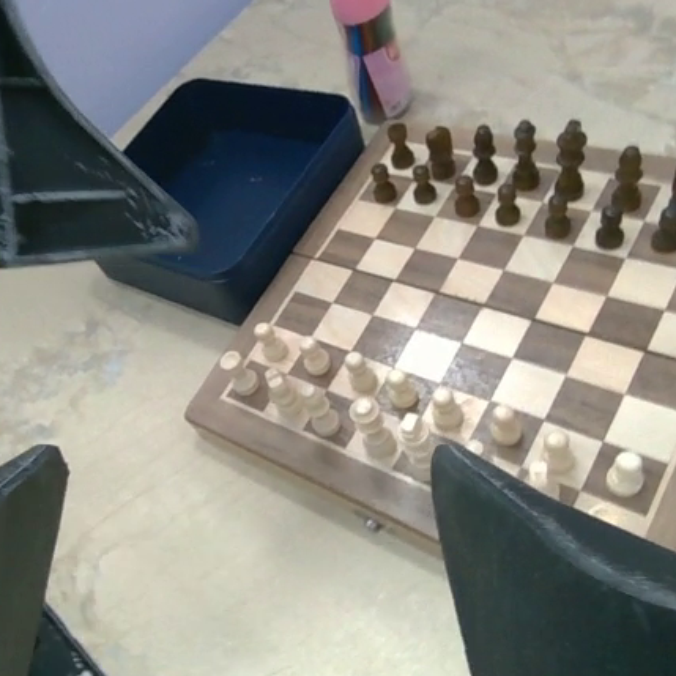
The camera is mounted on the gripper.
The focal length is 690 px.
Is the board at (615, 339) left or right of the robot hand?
right

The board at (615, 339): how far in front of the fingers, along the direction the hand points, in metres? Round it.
0.17

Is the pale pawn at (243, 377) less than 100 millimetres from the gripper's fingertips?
No.

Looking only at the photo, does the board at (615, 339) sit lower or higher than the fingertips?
Higher.

